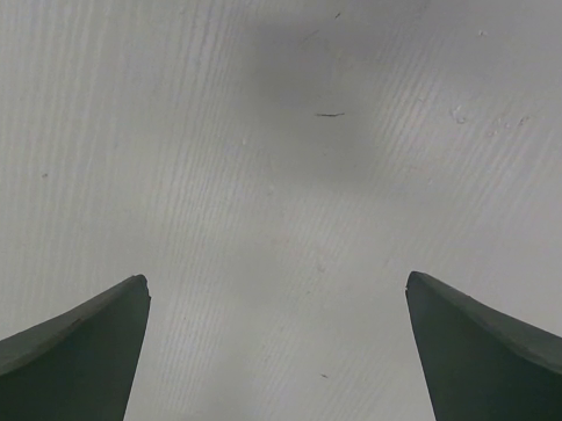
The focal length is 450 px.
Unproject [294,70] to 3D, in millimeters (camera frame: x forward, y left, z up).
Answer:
(220, -6, 67)

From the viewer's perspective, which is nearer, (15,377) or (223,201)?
(15,377)

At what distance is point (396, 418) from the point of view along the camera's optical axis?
310mm

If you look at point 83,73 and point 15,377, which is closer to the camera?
point 15,377

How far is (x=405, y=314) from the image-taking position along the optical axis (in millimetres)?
274

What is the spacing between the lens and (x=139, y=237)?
264mm

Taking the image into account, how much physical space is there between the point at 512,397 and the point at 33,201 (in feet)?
0.850

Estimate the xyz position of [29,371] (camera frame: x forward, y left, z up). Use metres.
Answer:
(0.077, 0.044, -0.028)

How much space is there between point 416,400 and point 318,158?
185 mm

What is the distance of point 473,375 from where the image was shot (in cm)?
9.9

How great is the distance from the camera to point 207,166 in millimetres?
243

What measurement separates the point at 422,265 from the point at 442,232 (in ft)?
0.075

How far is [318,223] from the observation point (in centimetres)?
25.2

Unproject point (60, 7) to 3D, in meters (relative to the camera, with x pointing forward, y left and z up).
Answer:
(0.215, 0.104, 0.096)

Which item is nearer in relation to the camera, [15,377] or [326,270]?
[15,377]

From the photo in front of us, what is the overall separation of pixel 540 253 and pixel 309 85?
0.159 metres

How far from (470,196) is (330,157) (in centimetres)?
7.8

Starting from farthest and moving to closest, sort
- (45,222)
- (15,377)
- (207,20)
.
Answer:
(45,222) → (207,20) → (15,377)

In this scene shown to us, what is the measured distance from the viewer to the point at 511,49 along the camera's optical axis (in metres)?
0.209

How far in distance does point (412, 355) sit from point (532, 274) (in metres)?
0.087

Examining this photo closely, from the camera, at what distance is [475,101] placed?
0.220 metres

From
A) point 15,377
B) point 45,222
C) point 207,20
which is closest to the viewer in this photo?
point 15,377

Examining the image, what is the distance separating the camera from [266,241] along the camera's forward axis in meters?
0.259
